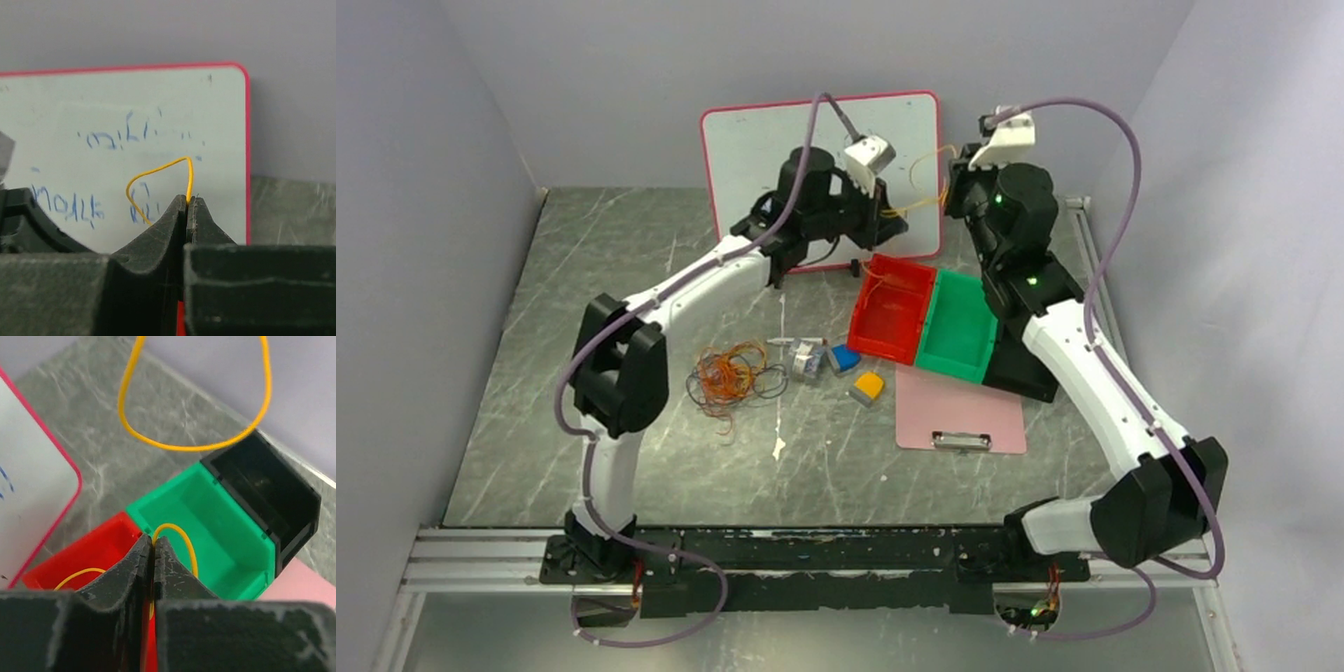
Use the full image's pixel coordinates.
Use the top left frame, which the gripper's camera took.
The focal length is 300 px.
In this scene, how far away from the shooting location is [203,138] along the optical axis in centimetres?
42.3

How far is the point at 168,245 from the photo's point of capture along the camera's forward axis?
84 mm

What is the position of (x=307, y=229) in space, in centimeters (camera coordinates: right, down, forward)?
(24.9, 11.1, 51.7)

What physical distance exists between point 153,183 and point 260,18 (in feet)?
0.881

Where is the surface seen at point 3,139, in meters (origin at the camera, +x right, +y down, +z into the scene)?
(-0.083, -0.014, 0.163)

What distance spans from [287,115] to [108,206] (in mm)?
321

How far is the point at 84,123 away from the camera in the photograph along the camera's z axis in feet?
1.473

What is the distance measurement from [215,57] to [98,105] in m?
0.181

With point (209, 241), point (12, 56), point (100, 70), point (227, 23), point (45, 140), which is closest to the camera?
point (209, 241)

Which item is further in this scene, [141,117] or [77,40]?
[77,40]

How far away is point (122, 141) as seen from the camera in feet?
1.460

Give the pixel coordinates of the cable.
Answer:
(156, 170)

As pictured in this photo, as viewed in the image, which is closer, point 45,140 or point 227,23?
point 227,23

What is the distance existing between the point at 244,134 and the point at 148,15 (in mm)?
208

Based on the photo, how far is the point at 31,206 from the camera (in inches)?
8.00

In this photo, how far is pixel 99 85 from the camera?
434mm

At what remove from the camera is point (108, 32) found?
45.1 cm

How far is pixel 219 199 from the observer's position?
43.8 cm
